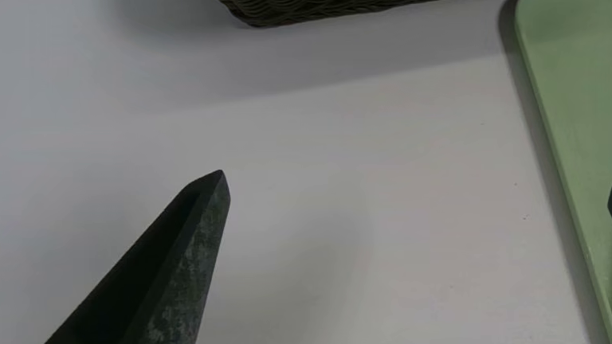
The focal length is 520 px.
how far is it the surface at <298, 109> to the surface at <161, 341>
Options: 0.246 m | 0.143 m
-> 0.246 m
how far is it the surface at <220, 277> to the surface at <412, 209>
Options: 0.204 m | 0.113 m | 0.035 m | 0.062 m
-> 0.113 m
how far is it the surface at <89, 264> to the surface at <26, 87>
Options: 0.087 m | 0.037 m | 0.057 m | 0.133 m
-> 0.133 m
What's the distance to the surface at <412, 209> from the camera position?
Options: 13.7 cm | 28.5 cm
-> 28.5 cm
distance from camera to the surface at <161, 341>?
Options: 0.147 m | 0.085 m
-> 0.085 m
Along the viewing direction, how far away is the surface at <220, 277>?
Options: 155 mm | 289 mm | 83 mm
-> 289 mm
